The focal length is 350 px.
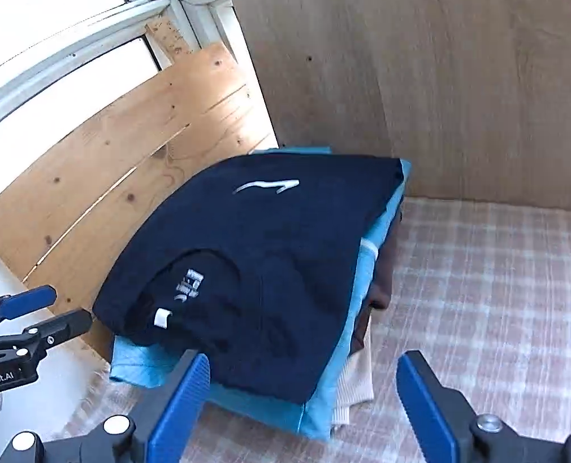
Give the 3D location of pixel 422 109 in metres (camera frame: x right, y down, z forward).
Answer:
(0.168, -0.157, 0.392)

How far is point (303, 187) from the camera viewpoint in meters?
0.341

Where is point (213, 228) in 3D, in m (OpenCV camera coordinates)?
(-0.069, -0.003, 0.328)

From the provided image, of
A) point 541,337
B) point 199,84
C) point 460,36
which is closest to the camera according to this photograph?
point 541,337

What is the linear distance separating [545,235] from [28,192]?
579 millimetres

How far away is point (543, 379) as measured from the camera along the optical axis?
0.204 meters

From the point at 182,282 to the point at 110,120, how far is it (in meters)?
0.245

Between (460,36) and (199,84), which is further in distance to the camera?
(199,84)

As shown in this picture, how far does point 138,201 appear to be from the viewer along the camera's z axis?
1.330 feet

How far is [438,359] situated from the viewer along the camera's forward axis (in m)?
0.268

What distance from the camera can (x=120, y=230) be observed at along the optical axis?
1.265 ft

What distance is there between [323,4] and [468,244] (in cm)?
33.6

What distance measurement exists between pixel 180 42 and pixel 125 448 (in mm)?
564

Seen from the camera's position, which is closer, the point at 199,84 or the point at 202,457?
the point at 202,457

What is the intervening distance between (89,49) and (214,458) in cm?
53.9

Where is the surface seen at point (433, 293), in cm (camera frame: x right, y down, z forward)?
(14.8, 6.1, 32.0)

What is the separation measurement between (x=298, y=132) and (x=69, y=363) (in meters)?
0.457

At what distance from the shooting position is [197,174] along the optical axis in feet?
1.434

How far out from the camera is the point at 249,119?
54.8 cm

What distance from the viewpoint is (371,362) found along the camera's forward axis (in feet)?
0.961

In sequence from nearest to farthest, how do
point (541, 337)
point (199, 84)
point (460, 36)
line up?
point (541, 337)
point (460, 36)
point (199, 84)

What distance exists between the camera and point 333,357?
24.2 centimetres
